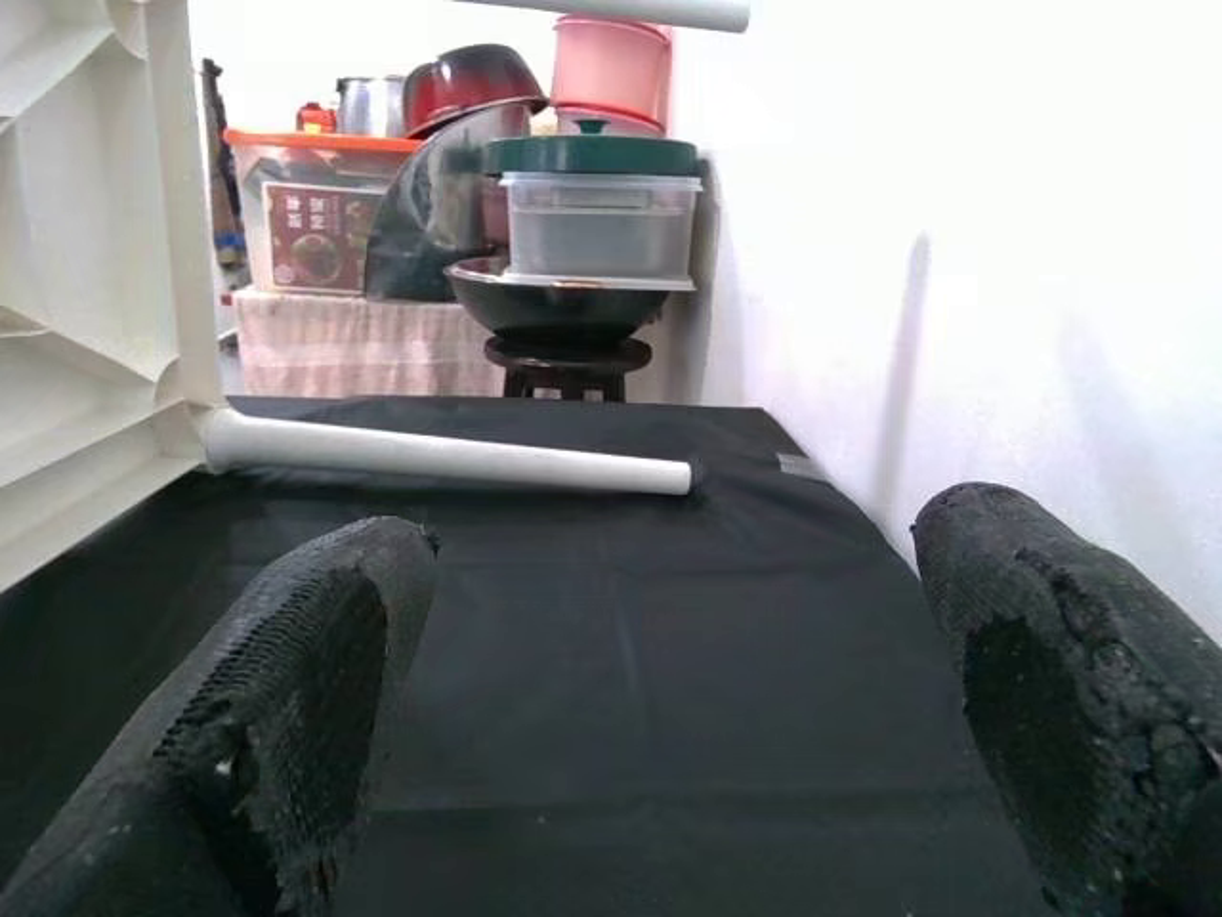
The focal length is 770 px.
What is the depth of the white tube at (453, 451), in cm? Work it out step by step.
Real span ≈ 38.2 cm
Edges: (202, 439), (688, 464)
Apparent span = sqrt((688 - 202)^2 + (464 - 439)^2) = 487 px
Depth = focal length * real span / apparent span = 770 * 38.2 / 487 = 60.4 cm
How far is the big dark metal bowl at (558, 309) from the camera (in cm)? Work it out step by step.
Real span ≈ 28.5 cm
Edges: (453, 289), (641, 326)
Apparent span = sqrt((641 - 453)^2 + (326 - 289)^2) = 192 px
Depth = focal length * real span / apparent span = 770 * 28.5 / 192 = 114.3 cm
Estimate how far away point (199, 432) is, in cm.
56.4
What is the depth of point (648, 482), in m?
0.64
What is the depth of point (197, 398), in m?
0.56
